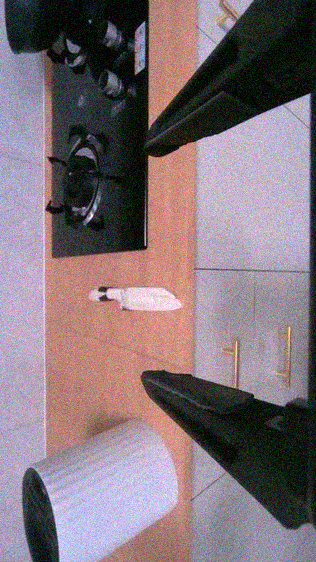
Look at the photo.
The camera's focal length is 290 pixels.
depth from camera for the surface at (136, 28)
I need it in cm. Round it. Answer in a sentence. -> It's 55 cm away.
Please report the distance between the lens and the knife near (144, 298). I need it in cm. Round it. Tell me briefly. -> 50 cm or so.
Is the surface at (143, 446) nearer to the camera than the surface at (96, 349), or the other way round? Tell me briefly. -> Should be the surface at (143, 446).
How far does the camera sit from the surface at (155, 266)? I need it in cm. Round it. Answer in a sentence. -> The surface at (155, 266) sits about 50 cm away.
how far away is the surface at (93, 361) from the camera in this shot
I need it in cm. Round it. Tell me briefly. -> Somewhere near 66 cm.
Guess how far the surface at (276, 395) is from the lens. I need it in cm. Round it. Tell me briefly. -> 76 cm or so.
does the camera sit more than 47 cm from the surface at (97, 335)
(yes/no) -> yes
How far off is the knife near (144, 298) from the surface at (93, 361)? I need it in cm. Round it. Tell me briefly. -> Around 25 cm.
